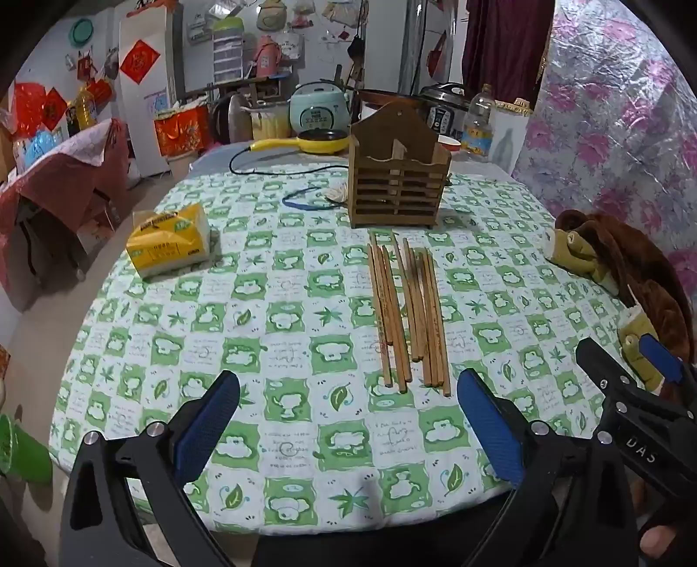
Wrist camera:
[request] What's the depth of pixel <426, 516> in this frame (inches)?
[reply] about 6.3 inches
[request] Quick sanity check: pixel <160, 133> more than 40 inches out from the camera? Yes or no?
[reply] yes
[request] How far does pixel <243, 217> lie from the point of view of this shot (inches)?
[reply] about 16.6 inches
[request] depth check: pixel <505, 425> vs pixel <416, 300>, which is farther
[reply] pixel <416, 300>
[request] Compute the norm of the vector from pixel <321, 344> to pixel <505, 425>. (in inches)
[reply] about 8.5 inches
